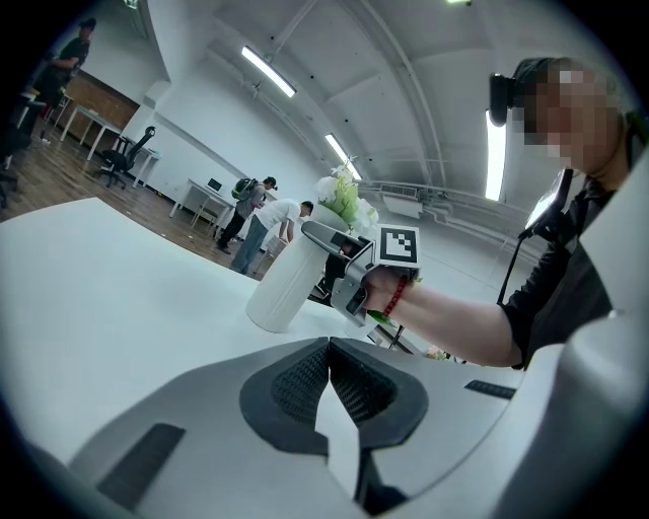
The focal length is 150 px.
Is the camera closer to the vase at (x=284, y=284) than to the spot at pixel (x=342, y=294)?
No

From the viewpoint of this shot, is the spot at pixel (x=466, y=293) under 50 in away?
No

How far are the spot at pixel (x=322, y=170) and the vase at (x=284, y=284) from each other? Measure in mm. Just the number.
4871

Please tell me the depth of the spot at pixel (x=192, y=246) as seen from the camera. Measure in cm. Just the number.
181

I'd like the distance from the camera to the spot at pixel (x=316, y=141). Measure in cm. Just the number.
335

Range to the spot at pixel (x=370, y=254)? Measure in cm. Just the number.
20

